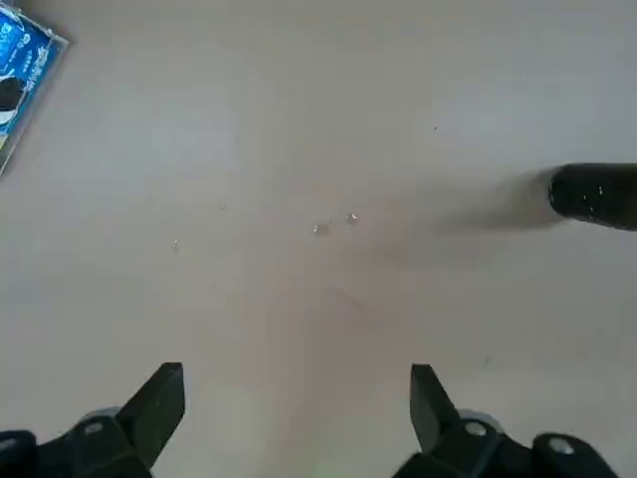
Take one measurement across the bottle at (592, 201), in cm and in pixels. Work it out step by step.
Physical size ≈ 8.3 cm
Edge pixels: (592, 163), (592, 222)
Apparent size = 222 - 163 = 59 px
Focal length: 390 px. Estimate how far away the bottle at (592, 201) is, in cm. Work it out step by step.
Depth = focal length × physical size / apparent size = 390 × 8.3 / 59 = 54.9 cm
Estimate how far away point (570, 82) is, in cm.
56.7
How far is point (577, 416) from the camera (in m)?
0.687
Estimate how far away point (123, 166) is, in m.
0.566
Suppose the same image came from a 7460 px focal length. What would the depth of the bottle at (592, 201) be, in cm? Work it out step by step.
Depth = focal length × physical size / apparent size = 7460 × 8.3 / 59 = 1049.5 cm
